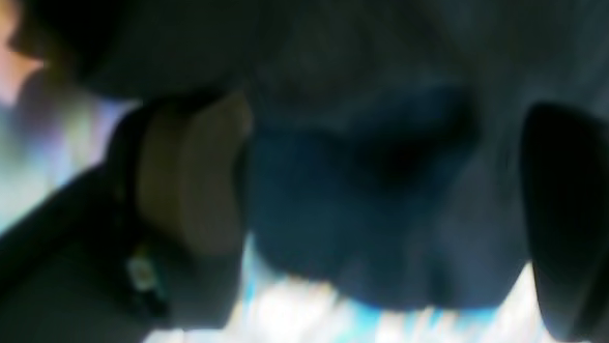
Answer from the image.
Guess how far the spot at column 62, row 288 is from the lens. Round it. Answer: 3 in
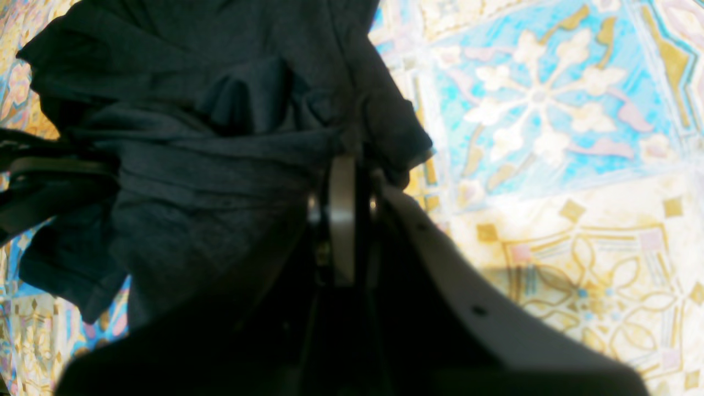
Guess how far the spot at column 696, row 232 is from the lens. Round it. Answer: 4 in
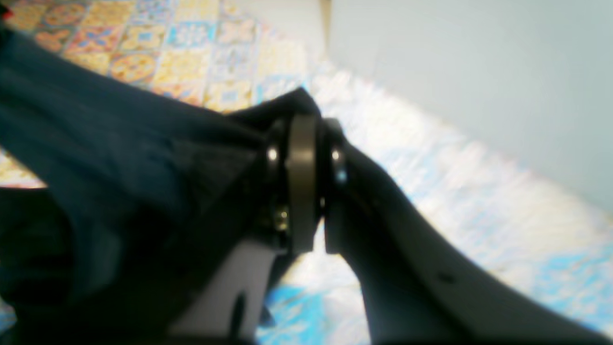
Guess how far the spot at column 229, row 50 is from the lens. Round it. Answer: 23 in
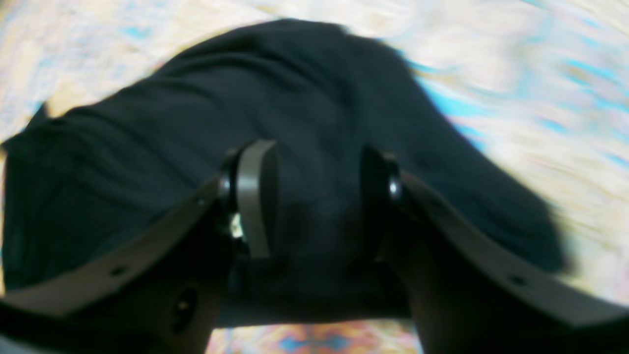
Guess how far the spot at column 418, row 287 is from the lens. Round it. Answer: 3 in
